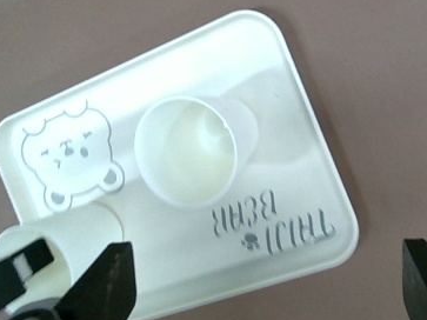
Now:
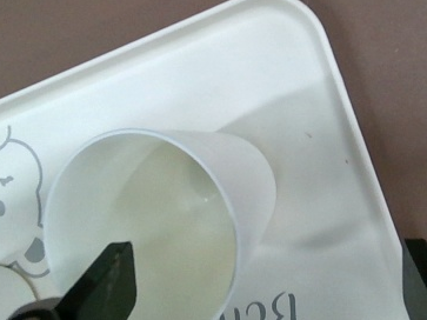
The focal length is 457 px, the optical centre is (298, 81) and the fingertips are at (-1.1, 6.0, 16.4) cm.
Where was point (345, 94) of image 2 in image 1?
[296, 72]
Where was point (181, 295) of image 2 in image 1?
[207, 185]
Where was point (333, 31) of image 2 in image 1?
[287, 31]
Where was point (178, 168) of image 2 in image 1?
[199, 119]
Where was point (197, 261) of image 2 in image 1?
[213, 170]
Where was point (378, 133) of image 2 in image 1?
[317, 93]
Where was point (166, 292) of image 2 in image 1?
[195, 183]
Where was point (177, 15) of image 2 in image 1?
[189, 26]
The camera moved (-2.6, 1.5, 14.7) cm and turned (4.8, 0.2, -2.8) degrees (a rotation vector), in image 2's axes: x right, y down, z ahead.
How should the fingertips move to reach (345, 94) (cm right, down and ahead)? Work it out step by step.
Same point in image 1: (296, 72)
Lens distortion: small
Corrected for the turn = (296, 72) rotated by (-4.8, -0.2, 2.8) degrees = (294, 110)
Shift in x = 294 - 345 = -51 px
Pixels from centre = 294 - 298 = -4 px
Depth = (focal length * move right - pixels from centre * move ahead) / shift = (457 * (-2.6) - (-4) * 14.7) / (-51) = (-1188.2 - (-58.8)) / (-51) = -1129.4 / (-51) = 22.1 cm
Right of the camera = (x - centre x) * depth / focal length = (345 - 298) * 22.1 / 457 = 2.3 cm
Down from the camera = (y - centre y) * depth / focal length = (94 - 81) * 22.1 / 457 = 0.6 cm
From the fingertips = (right, down, depth) - fingertips = (2.3, 0.6, 22.1) - (-1.1, 6.0, 16.4) = (3.4, -5.4, 5.7) cm
Between the fingers? no
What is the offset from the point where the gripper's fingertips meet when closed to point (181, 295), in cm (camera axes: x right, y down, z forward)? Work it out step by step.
Same point in image 1: (207, 185)
Lens distortion: small
Corrected for the turn = (207, 185) rotated by (-4.8, -0.2, 2.8) degrees = (197, 221)
Shift in y = 221 - 295 = -74 px
Pixels from centre = 221 - 81 = 140 px
Depth = (focal length * move down - pixels from centre * move ahead) / shift = (457 * 1.5 - 140 * 14.7) / (-74) = (685.5 - 2058) / (-74) = -1372.5 / (-74) = 18.5 cm
Right of the camera: about -4.8 cm
Down from the camera: about 8.8 cm
From the fingertips = (right, down, depth) - fingertips = (-4.8, 8.8, 18.5) - (-1.1, 6.0, 16.4) = (-3.7, 2.8, 2.1) cm
Between the fingers? no
